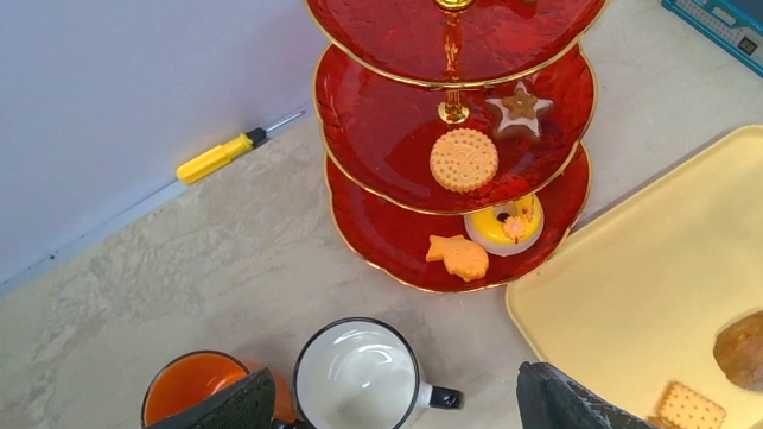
1. Which should be considered closer to the gripper's fingertips, the white mug at pixel [362, 386] or the red three-tier stand at pixel [425, 56]? Answer in JSON.
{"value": "red three-tier stand"}
2. For the red three-tier stand at pixel [425, 56] to reach the orange mug at pixel [202, 372], which vertical direction in the image does it need to move? Answer in JSON.
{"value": "down"}
3. If the robot picked up the orange mug at pixel [202, 372] and carried it to the red three-tier stand at pixel [425, 56], would that object end up farther from the camera or closer to it than where it started? Answer in JSON.
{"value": "closer"}
4. gripper right or left of the orange mug at pixel [202, 372]? Answer in JSON.
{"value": "right"}
